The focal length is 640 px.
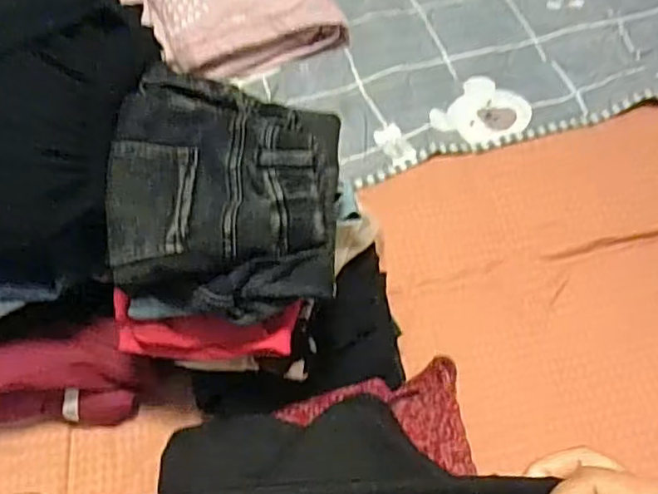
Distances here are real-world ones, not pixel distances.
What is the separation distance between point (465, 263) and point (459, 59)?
42.7 cm

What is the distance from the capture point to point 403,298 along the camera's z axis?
35.05 inches

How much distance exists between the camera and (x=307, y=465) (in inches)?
24.06

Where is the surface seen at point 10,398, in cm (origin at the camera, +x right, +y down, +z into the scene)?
(-36.7, 17.5, 74.3)

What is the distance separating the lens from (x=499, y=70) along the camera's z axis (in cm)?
113.4

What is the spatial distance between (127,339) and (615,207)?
73.3cm

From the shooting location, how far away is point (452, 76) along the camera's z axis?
1133 mm

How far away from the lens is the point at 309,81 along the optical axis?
1138mm

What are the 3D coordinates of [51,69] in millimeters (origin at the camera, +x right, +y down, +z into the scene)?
(-265, -170, 617)

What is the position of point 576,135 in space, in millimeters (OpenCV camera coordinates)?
(403, -180, 1047)

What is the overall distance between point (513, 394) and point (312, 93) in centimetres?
60.3

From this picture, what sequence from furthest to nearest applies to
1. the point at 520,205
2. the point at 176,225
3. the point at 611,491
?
1. the point at 520,205
2. the point at 176,225
3. the point at 611,491

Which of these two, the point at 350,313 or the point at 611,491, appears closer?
the point at 611,491

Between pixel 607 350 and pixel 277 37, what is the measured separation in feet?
2.353

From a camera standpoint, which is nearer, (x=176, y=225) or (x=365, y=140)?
(x=176, y=225)

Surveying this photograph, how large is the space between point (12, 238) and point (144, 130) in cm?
17.0

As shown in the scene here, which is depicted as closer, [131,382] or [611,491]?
[611,491]

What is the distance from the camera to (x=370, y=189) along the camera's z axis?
0.987 meters

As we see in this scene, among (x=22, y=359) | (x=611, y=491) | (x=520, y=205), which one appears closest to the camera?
(x=611, y=491)

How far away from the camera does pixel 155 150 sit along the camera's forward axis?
668 mm

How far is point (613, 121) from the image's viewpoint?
106.5cm

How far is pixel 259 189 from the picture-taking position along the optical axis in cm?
63.4

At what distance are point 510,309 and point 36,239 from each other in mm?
609
